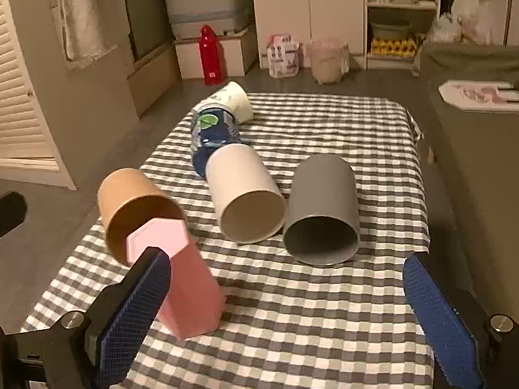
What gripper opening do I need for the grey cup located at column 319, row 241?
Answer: It measures about 63 mm.
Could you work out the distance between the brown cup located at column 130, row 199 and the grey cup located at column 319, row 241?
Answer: My estimate is 189 mm.
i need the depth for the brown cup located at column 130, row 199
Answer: I'd estimate 280 mm.
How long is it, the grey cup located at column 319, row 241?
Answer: 113 mm or so.
